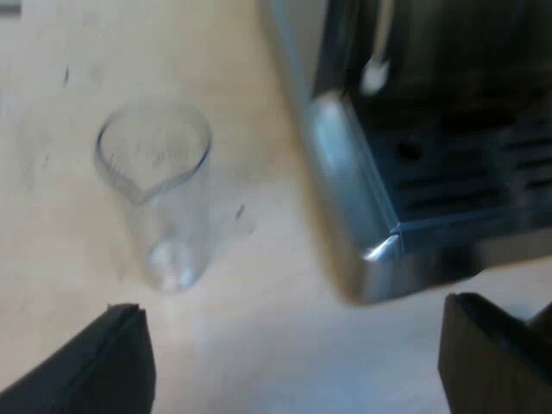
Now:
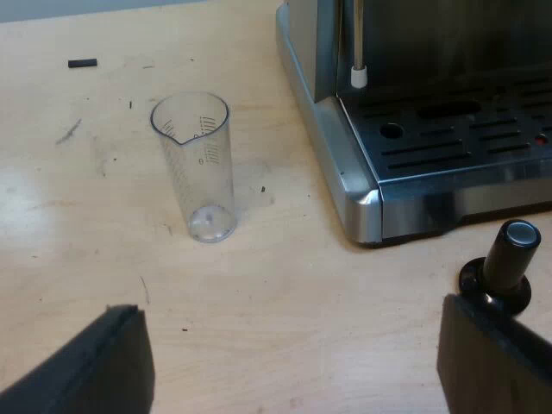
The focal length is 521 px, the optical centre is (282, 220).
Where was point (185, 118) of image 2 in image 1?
[144, 141]
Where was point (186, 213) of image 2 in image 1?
[144, 258]
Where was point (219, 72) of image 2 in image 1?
[178, 38]
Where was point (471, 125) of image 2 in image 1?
[502, 146]
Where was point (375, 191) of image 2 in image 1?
[390, 240]
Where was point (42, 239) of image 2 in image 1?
out of view
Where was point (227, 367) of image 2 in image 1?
out of view
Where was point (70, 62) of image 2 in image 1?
out of view
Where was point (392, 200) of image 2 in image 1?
[412, 253]
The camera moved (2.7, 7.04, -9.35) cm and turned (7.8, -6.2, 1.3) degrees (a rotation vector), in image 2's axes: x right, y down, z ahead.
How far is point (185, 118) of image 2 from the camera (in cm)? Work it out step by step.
Match in image 1: (144, 141)
Lens distortion: small
Without the rotation = (144, 141) rotated by (-7.8, 6.2, -1.3) degrees = (203, 216)
Shift in y = 216 - 118 = 98 px
Pixels from centre = 216 - 220 = -4 px
Depth = (focal length · move down - pixels from centre · move ahead) / shift = (521 · 7.04 - (-4) · (-9.35)) / 98 = (3667.84 - 37.4) / 98 = 3630.44 / 98 = 37.0 cm
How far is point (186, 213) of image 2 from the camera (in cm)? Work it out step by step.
Match in image 1: (144, 258)
Lens distortion: small
Without the rotation = (144, 258) rotated by (-7.8, 6.2, -1.3) degrees = (203, 331)
Shift in y = 331 - 213 = 118 px
Pixels from centre = 331 - 220 = 111 px
Depth = (focal length · move down - pixels from centre · move ahead) / shift = (521 · 7.04 - 111 · (-9.35)) / 118 = (3667.84 - (-1037.85)) / 118 = 4705.69 / 118 = 39.9 cm
